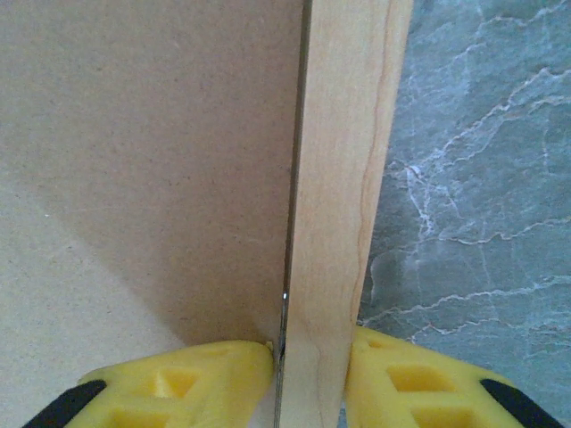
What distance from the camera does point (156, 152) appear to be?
6.6 cm

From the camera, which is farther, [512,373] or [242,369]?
[512,373]

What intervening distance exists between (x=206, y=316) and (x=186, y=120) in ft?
0.15

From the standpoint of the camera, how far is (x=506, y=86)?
70 millimetres

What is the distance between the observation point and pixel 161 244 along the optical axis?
7.4cm

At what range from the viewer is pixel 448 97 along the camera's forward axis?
0.232 ft

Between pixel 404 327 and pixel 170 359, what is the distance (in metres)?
0.06

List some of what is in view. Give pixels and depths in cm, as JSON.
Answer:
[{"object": "plain brown backing board", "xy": [152, 134], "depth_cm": 6.5}, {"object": "grey marbled table", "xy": [482, 178], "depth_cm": 7.8}]

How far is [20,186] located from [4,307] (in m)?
0.03

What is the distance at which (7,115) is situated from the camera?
0.06 metres

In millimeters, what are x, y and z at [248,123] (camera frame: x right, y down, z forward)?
(-7, -16, 64)

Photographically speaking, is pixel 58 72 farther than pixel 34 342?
No

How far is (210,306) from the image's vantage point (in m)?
0.08

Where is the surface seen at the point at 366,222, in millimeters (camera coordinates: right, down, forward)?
(15, 2, 66)

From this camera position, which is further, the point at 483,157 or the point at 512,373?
the point at 512,373

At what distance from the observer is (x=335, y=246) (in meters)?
0.07

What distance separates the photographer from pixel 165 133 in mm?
65

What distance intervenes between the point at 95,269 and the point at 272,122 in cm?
5.1
